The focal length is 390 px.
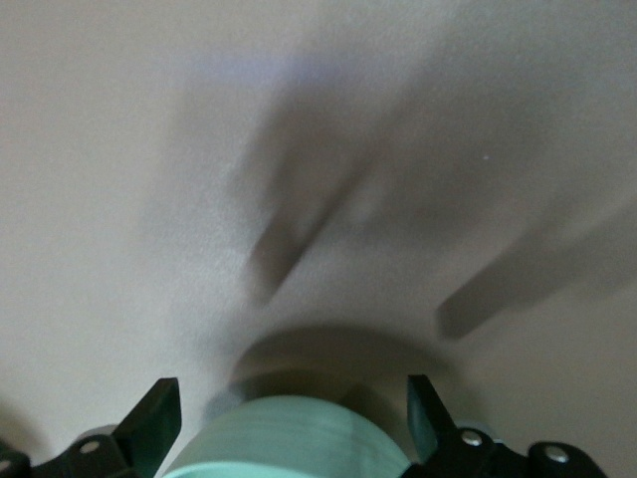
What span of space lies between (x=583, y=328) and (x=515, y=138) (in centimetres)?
8.2

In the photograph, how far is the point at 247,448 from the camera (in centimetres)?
14.9

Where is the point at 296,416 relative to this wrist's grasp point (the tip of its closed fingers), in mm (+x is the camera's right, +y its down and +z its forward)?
(0, 16, 1)

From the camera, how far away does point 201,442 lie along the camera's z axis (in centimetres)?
16.2

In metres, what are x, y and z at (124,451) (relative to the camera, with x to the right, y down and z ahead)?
(-0.057, 0.061, 0.110)

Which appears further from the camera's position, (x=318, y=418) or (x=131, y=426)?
(x=318, y=418)

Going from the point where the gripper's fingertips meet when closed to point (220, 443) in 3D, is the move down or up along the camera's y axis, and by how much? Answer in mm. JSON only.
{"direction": "down", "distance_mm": 23}

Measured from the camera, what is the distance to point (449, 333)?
0.163 metres

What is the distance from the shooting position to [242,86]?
131 millimetres

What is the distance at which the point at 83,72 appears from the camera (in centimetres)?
14.0

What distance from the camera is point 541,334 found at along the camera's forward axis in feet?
0.504

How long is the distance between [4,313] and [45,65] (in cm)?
15.6

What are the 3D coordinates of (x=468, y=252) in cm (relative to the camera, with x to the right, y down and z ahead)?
(5.5, 0.4, 14.3)

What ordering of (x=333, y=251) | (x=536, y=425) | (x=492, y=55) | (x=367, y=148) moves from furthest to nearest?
1. (x=536, y=425)
2. (x=333, y=251)
3. (x=367, y=148)
4. (x=492, y=55)

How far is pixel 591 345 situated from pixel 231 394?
0.576 ft

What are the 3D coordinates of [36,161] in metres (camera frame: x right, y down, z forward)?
(-0.123, -0.034, 0.164)

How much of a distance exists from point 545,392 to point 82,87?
227 mm

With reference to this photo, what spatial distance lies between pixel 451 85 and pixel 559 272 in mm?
79

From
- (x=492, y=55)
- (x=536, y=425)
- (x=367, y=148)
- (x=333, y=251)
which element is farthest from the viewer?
(x=536, y=425)

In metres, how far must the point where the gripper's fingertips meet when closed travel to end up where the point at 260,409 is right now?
0.024

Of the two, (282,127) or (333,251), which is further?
(333,251)

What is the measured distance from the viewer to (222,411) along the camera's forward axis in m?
0.224

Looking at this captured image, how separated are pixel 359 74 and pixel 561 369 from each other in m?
0.144

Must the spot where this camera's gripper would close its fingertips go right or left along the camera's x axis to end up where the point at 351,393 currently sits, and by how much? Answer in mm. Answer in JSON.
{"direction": "right", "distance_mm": 26}

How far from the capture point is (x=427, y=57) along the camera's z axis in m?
0.115

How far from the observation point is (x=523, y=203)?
13.1 centimetres
